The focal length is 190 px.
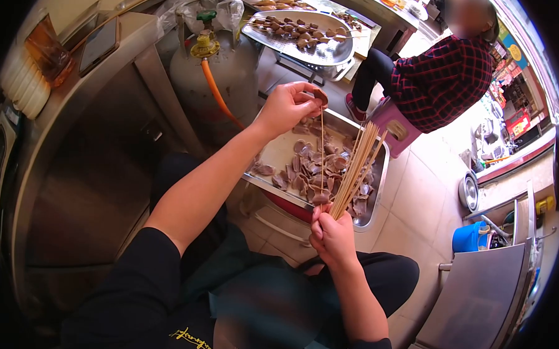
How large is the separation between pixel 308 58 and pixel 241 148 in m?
0.379

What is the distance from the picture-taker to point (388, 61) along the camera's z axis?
0.678 metres

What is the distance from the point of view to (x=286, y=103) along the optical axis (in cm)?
31.4

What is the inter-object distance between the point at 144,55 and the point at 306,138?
0.425m

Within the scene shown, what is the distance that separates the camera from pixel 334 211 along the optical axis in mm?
333

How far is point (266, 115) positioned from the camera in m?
0.311

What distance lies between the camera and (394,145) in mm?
901

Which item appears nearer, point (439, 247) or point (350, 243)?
point (350, 243)

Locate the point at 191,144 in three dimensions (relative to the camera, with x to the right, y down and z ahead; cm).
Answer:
(-29.5, -10.0, 58.8)

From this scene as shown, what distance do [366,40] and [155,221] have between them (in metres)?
0.889

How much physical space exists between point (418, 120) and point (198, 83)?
0.848 metres

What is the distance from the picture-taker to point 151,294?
0.164m

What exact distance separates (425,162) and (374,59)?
93.5cm

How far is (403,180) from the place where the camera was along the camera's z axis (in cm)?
107.3

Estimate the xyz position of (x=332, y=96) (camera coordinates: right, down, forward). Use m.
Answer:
(0.349, -0.511, 1.156)

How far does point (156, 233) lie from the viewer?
24.2 cm

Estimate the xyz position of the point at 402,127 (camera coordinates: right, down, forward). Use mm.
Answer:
(634, -234, 813)

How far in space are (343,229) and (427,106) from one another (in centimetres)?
65.2

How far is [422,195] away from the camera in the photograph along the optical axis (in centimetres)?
107.1
